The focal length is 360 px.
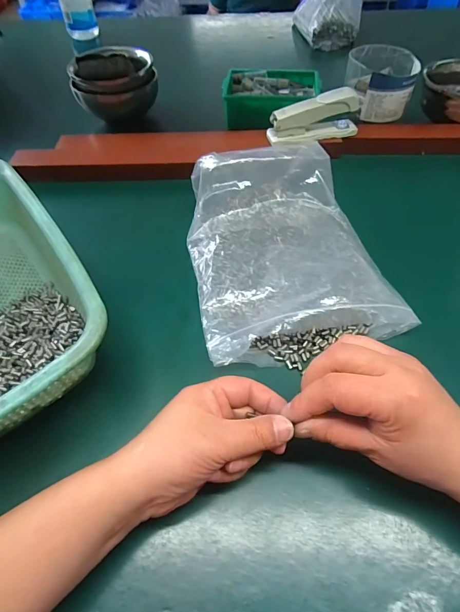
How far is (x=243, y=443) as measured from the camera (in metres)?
0.224

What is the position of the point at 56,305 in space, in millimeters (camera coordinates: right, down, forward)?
(-168, -1, 350)

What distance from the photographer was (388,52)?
1.762 feet

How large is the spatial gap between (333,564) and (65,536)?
16.6 centimetres

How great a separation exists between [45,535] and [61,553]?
1.5 centimetres

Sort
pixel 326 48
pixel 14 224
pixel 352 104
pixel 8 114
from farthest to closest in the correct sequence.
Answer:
pixel 8 114 → pixel 326 48 → pixel 352 104 → pixel 14 224

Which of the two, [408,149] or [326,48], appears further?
[326,48]

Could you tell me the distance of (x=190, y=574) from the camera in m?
0.232

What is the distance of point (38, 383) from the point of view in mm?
237

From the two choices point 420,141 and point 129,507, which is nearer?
point 129,507

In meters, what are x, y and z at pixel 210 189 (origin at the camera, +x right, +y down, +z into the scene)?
(-0.022, -0.132, 0.408)

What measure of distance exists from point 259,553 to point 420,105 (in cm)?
62.5

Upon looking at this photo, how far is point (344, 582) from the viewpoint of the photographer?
0.749 ft

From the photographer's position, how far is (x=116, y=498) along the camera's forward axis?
206 millimetres

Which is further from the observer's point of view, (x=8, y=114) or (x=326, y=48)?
(x=8, y=114)

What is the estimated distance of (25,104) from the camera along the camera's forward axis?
92.3 cm

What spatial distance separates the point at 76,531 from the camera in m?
0.197

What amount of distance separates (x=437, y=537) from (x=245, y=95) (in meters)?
0.563

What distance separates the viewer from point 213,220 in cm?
41.5

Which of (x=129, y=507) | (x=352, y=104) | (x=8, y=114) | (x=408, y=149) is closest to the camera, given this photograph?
(x=129, y=507)

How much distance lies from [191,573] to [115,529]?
0.061 m

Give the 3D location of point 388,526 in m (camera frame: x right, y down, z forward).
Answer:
(0.108, 0.150, 0.246)

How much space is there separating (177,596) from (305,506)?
0.099m
